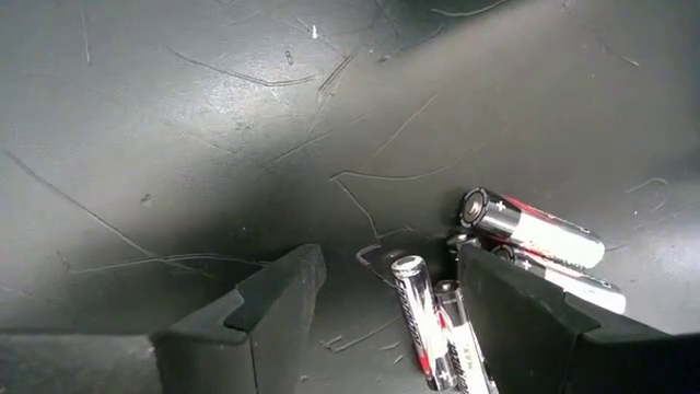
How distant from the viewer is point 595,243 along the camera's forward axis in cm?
10.8

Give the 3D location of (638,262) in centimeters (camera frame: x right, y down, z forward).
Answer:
(10.3, 2.2, 12.6)

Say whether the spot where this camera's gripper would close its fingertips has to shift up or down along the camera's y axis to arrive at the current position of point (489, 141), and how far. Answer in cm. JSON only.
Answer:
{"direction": "up", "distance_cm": 3.7}

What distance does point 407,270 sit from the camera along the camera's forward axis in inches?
4.12

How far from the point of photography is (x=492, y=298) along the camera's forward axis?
3.23 inches

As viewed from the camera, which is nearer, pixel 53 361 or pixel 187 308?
pixel 53 361

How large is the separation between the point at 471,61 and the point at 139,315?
0.402 ft

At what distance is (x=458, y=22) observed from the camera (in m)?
0.103

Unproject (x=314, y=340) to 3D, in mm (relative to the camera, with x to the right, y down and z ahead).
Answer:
(-12, 43, 109)

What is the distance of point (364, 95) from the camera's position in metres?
0.101

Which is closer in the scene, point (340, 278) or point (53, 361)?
point (53, 361)

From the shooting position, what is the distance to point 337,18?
9.7cm

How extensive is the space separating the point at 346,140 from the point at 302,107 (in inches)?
0.60

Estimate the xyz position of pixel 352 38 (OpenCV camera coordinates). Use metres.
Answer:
(0.000, -0.045, 0.098)

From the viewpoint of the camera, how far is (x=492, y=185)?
0.370 feet

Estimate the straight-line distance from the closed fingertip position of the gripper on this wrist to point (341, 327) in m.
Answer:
0.025

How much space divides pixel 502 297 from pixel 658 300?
0.326 ft

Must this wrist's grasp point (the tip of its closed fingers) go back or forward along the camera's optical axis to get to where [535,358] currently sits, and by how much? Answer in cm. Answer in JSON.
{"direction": "back", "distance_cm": 4.3}

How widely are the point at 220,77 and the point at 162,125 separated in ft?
0.064

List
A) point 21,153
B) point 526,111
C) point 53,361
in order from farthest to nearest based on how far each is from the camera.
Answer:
point 526,111
point 21,153
point 53,361

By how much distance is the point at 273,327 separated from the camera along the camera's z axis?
2.77 inches

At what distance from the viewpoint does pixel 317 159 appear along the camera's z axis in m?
0.101

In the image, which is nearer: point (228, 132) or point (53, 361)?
point (53, 361)

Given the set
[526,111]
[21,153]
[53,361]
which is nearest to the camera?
[53,361]

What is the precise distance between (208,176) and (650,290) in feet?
0.519

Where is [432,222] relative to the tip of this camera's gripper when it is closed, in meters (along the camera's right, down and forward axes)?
(0.015, -0.012, 0.001)

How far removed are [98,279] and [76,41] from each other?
0.202ft
